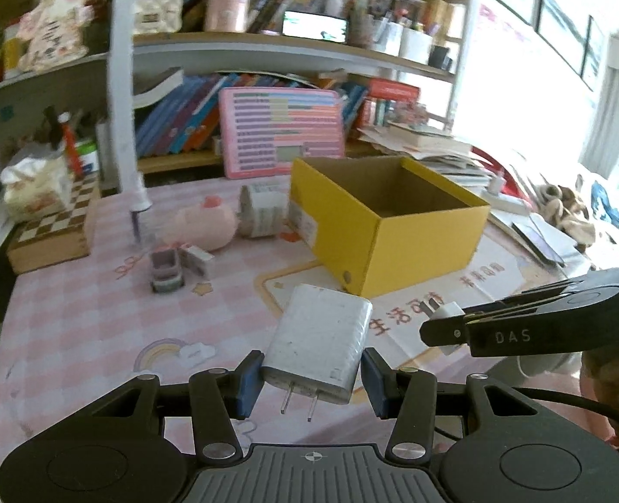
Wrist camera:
### Depth to the spot at pixel (567, 311), please. [mm] Digits only.
102

### Depth check: is the big white plug at (318, 343) in front of the spot at pixel (508, 150) from the camera's point of view? Write 1 for yes and 0 for no.
1

### Depth estimate for the spot at pixel (90, 326), please. [mm] Digits only.
308

### Estimate how far from the lens the spot at pixel (294, 186) is. [mm] Digits only.
497

### How far is the spot at pixel (298, 133) from me, looking through this camera (mm)? Digits only.
750

### Which lies at the greater depth: the spot at pixel (272, 273) or the spot at pixel (506, 58)?
spot at pixel (506, 58)

### If you stretched a string from the big white plug at (318, 343) straight to the spot at pixel (506, 58), how long would it be (mm)? Digits only.
1919

### Between the spot at pixel (90, 326) and the spot at pixel (508, 150), what's the distance (mm)? Digits only.
1837

